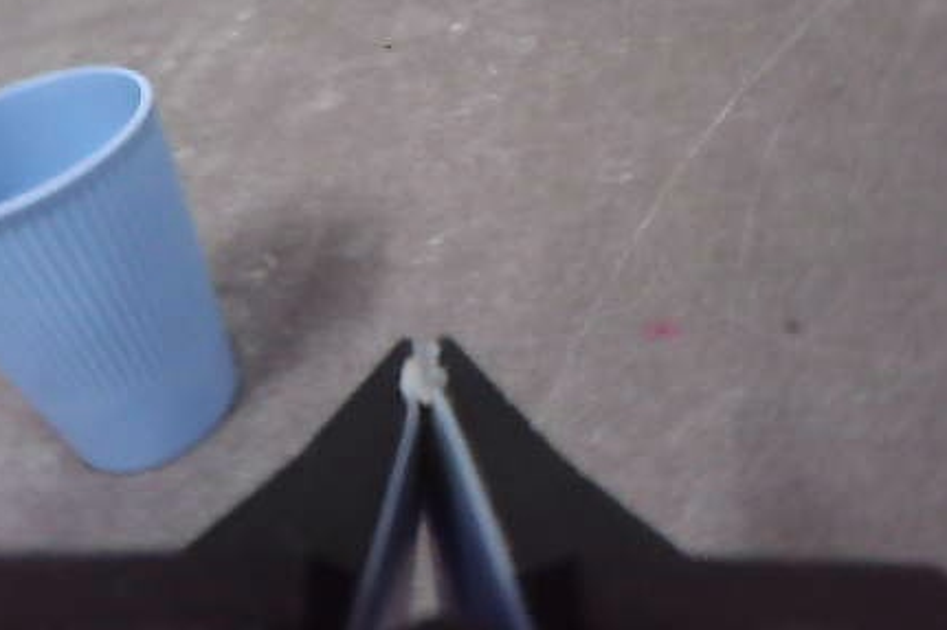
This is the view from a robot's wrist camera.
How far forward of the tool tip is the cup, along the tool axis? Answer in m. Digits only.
0.119

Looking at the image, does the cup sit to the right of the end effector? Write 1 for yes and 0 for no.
0

